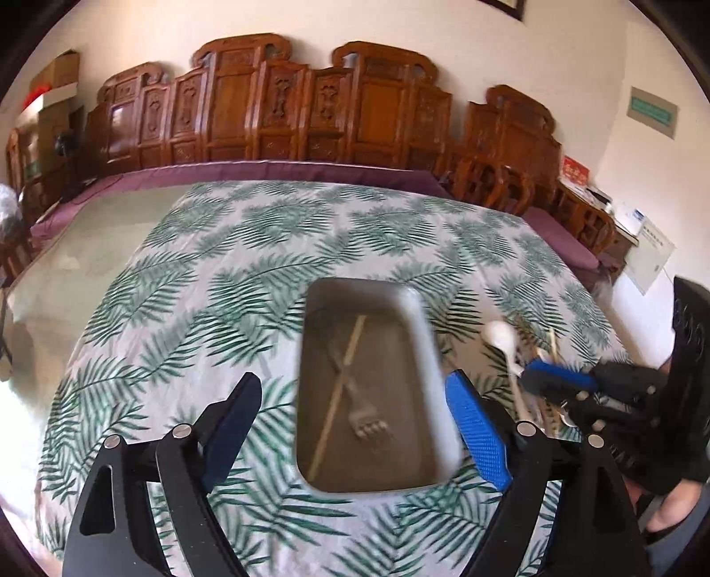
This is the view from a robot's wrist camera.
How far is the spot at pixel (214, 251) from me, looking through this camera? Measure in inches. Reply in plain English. From where the picture was taken, the spot at pixel (214, 251) is about 14.7 inches away.
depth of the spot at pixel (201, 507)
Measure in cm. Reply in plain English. The camera is separated from the spot at pixel (201, 507) by 4.4 centimeters.
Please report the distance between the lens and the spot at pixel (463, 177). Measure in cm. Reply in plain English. Seen from the camera, the spot at pixel (463, 177) lies at a depth of 94.4 centimeters.
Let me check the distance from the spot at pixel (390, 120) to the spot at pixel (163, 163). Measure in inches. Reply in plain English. The distance of the spot at pixel (390, 120) from the spot at pixel (163, 163) is about 45.1 inches.
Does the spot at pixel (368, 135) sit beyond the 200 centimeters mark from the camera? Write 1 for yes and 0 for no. 0
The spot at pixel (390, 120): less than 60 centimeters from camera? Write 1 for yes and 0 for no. 0
